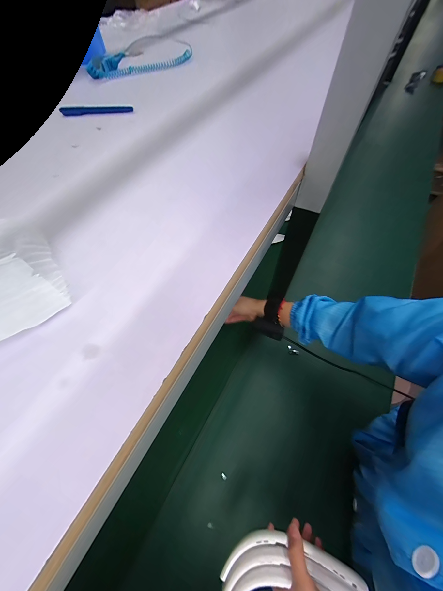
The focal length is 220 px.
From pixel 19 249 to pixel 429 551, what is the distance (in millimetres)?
437

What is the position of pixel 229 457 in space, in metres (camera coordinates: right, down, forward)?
(0.020, 0.411, 0.552)

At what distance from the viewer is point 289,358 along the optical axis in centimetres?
64.8

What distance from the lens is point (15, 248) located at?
22.4cm

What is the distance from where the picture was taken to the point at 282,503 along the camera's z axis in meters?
0.500

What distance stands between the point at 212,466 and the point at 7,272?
0.587 meters

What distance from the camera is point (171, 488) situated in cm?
50.3

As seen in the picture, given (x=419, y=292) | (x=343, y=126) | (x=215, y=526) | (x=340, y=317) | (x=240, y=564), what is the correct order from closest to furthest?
1. (x=343, y=126)
2. (x=240, y=564)
3. (x=340, y=317)
4. (x=215, y=526)
5. (x=419, y=292)

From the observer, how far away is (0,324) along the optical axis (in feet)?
0.586

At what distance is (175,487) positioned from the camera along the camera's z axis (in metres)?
0.505

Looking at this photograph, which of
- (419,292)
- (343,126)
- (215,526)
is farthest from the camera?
(419,292)

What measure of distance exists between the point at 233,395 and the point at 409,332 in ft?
1.581

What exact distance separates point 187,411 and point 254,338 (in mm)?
279

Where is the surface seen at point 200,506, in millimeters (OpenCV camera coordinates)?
(-47, 475, 491)

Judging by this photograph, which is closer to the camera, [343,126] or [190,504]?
[343,126]

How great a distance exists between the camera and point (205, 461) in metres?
0.542

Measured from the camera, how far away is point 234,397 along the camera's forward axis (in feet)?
2.081

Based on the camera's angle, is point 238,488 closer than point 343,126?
No

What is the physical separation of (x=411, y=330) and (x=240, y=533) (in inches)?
21.28

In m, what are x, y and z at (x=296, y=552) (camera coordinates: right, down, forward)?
(0.096, 0.328, 0.278)

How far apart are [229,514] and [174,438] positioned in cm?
19.6

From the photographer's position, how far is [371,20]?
14.1 cm

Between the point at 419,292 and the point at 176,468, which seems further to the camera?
the point at 419,292
